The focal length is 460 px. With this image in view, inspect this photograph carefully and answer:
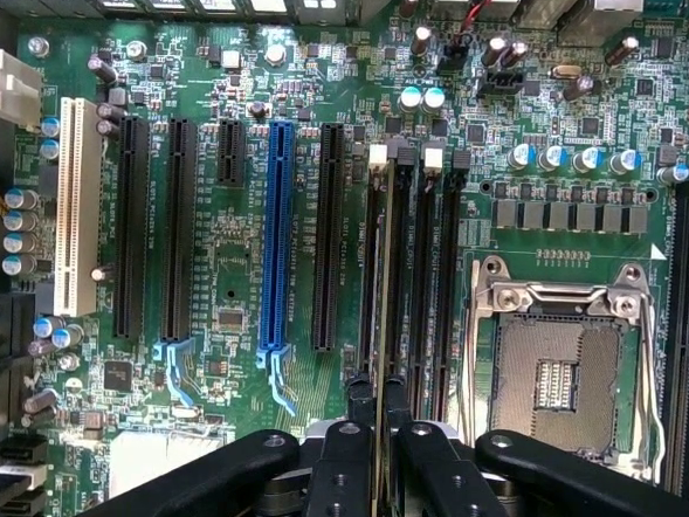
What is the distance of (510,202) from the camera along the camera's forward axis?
0.183 metres

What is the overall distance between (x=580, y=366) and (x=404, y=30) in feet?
0.509

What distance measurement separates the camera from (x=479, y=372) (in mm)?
189

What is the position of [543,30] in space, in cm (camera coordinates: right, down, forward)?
(8.1, -9.3, 18.8)

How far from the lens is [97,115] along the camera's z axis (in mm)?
185

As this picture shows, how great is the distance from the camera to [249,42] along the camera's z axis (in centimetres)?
19.1

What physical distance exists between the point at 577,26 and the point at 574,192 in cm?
6.2

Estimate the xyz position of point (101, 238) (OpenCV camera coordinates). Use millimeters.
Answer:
(-103, -9, 192)

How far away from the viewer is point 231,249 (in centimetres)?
19.2

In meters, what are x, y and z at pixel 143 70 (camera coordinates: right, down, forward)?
(-0.085, -0.079, 0.192)

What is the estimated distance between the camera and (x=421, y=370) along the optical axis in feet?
0.615

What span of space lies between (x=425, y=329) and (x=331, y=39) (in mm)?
125

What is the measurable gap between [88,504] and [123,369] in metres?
0.062

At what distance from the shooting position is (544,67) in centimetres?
18.8

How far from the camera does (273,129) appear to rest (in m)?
0.182

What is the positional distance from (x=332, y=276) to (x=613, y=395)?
124mm

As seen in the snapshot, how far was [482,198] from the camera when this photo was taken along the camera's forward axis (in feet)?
0.621

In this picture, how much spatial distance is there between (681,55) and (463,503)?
0.203m
